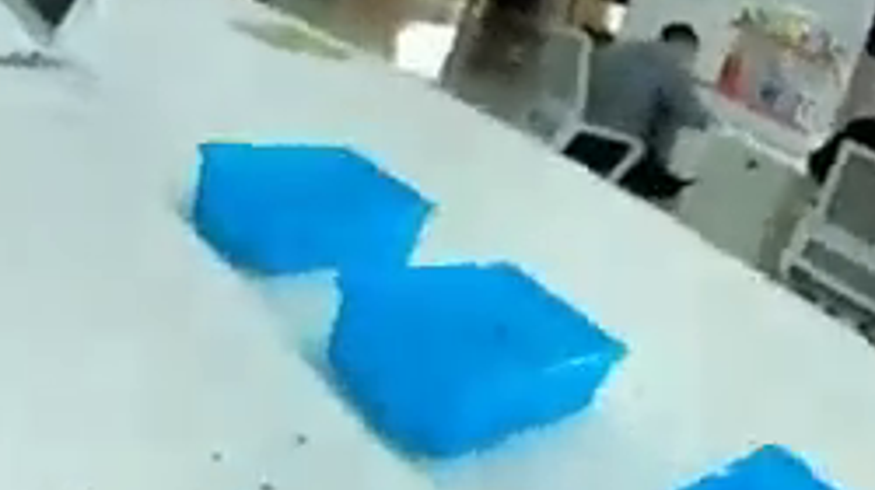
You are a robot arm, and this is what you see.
The width across the matching blue bin at column 463, row 327 works out to 19.4 cm.
The z-distance from the camera to the matching blue bin at column 463, row 327 is 54.0 cm.
